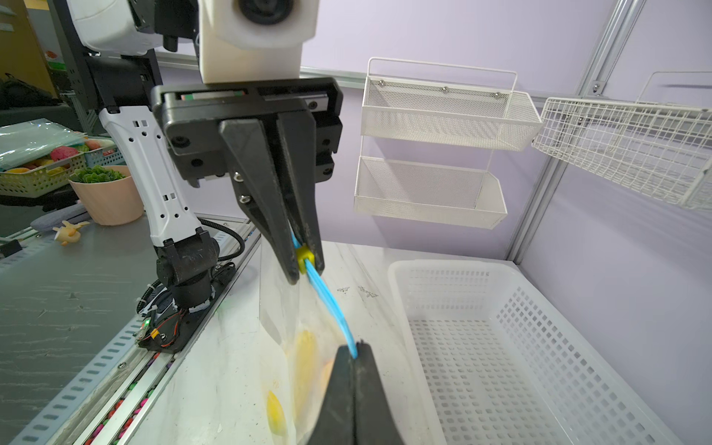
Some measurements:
> What's the z-distance of the white perforated basket at (411, 190) from the camera?
26 in.
> Please, the length of the white perforated basket at (411, 190)?
14 in.
